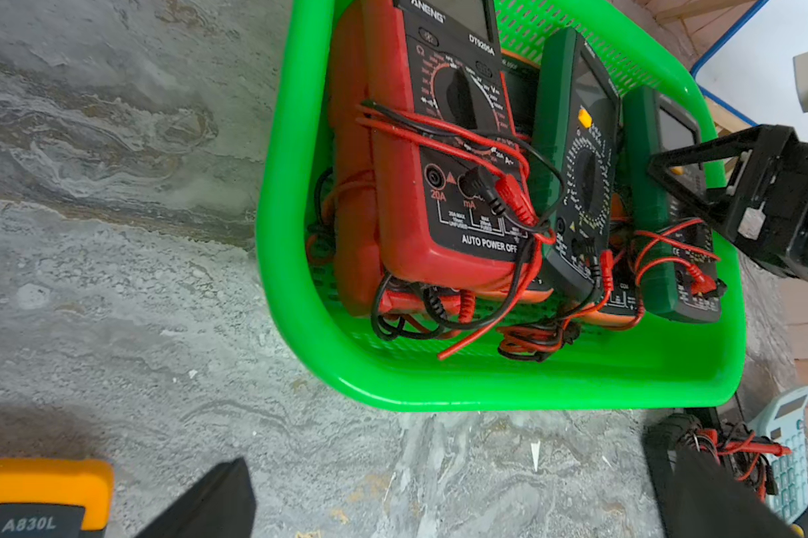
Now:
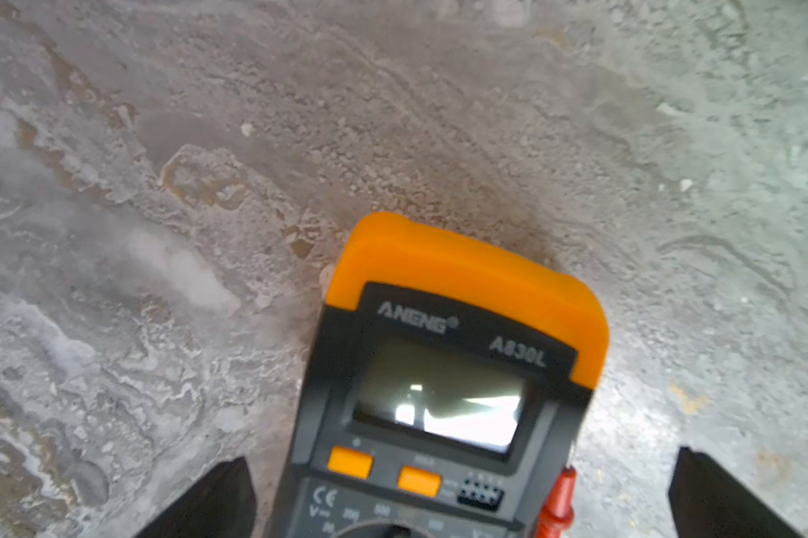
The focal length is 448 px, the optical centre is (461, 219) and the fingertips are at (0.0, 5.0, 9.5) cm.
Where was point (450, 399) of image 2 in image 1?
out of view
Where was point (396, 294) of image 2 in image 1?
out of view
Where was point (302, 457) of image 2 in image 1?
out of view
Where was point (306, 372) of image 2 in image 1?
out of view
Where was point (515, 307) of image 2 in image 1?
[21, 494]
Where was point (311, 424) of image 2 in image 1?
out of view
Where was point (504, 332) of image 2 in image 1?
[15, 515]
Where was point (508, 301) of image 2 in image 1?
[14, 491]
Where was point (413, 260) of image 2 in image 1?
out of view
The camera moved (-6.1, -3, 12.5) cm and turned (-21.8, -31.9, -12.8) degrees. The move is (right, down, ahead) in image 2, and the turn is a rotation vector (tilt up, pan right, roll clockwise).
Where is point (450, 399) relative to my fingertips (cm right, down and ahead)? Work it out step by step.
Match in image 1: out of view, so can't triangulate
Depth ≈ 10.5 cm
Right of the camera ≈ -0.2 cm
Down from the camera ≈ 3.9 cm
From the fingertips = (right, down, depth) − fingertips = (-0.2, 3.9, 10.5) − (0.0, 5.0, 9.5) = (-0.2, -1.1, 1.0) cm
Would the fingertips close on that exact spot? maybe
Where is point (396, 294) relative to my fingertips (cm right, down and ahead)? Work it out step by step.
Match in image 1: out of view, so can't triangulate
Depth ≈ 9.9 cm
Right of the camera ≈ -1.4 cm
Down from the camera ≈ 1.5 cm
From the fingertips = (right, down, depth) − fingertips = (-1.4, 1.5, 9.9) − (0.0, 5.0, 9.5) = (-1.4, -3.5, 0.4) cm
Would the fingertips close on that exact spot? no
